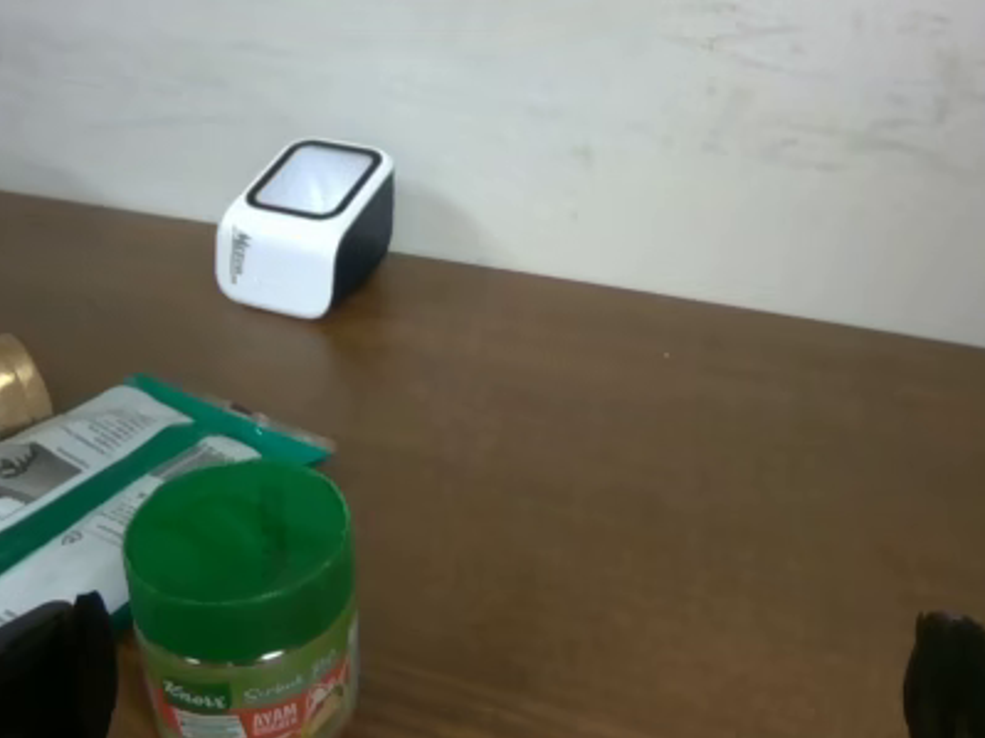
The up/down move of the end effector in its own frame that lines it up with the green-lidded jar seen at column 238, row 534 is 0.07 meters down.
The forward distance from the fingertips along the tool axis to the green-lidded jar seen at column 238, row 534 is 0.12 meters.
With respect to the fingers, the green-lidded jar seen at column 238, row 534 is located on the left.
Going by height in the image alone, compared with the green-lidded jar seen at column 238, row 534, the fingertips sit lower.
